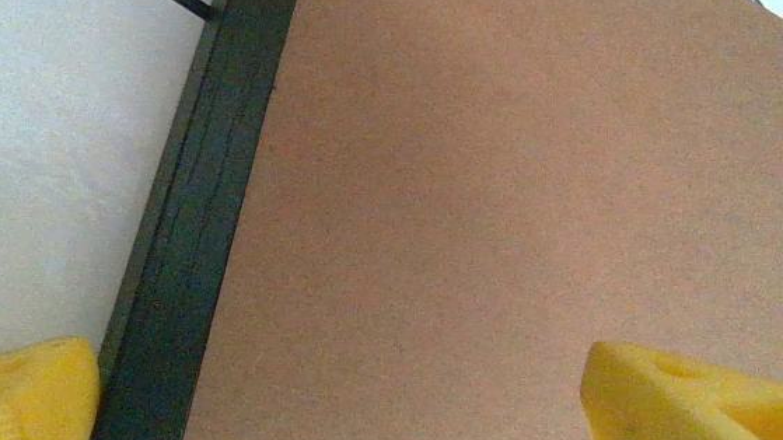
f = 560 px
Right now, the plain brown fibreboard backing board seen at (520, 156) is 4 inches from the gripper tips.
